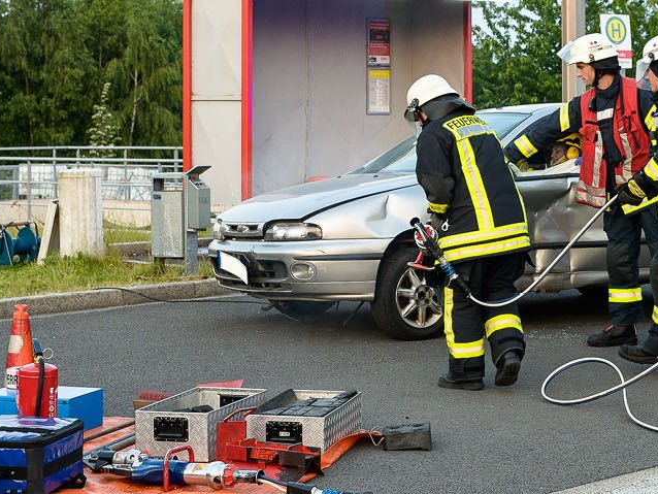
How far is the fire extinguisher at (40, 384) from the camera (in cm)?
588.7
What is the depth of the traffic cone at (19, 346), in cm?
701.6
